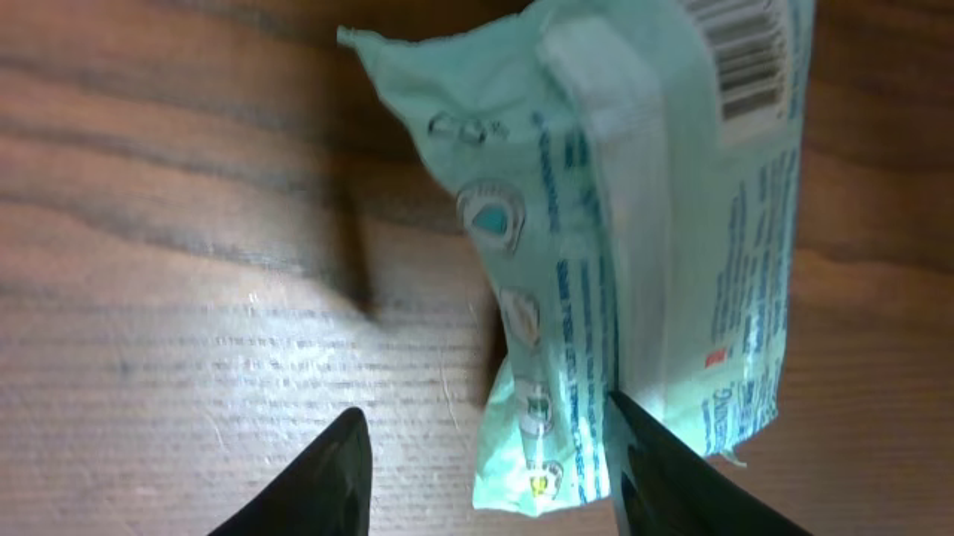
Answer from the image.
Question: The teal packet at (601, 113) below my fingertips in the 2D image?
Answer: no

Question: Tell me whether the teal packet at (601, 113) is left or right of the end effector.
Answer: right

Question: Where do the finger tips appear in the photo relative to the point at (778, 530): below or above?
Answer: above

